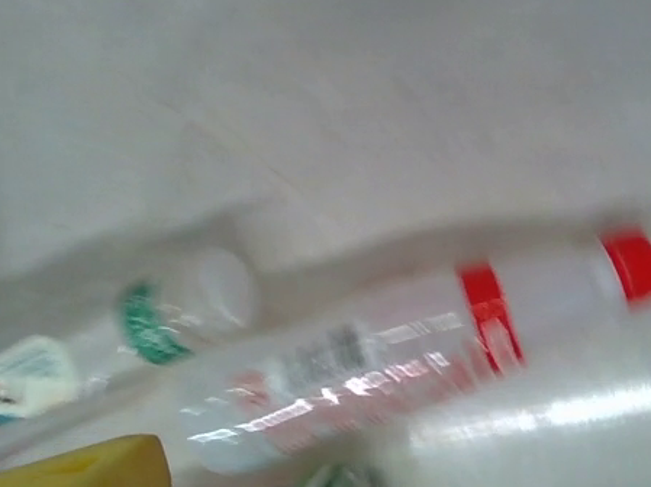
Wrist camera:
To swap the red cap seen at (x=634, y=257) and the bottle seen at (x=418, y=341), which way should someone at the camera slide the bottle seen at (x=418, y=341), right or left? Right
If you pan a magnifier downward starting at the photo's top edge, which of the bottle seen at (x=418, y=341) or the red cap seen at (x=634, y=257) does it pass over first? The red cap
If you number the objects in this photo along a horizontal line so that the red cap seen at (x=634, y=257) gets a smaller number than the bottle seen at (x=418, y=341), do you start counting from the right or left? Right
